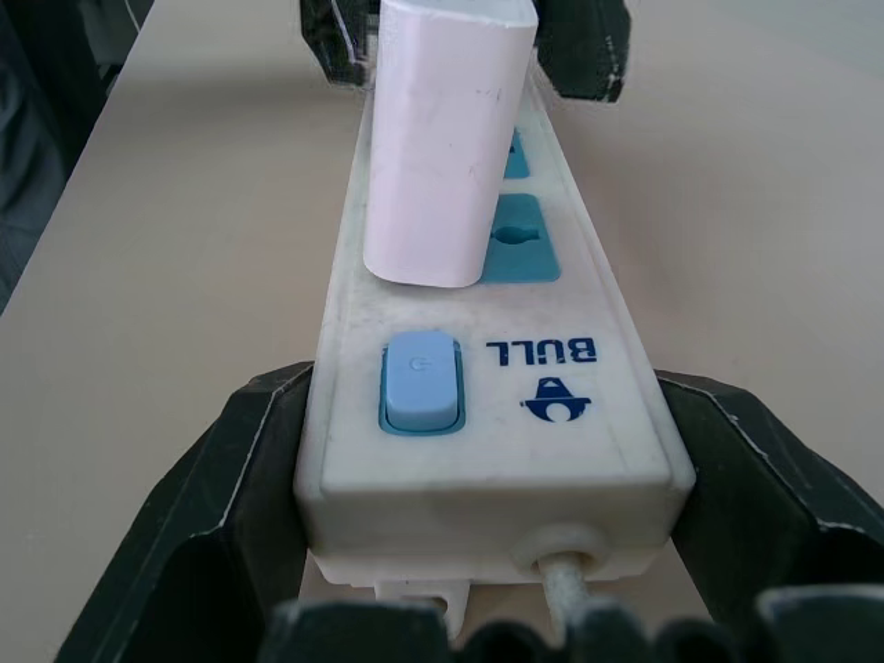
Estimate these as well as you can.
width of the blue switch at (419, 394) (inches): 0.4
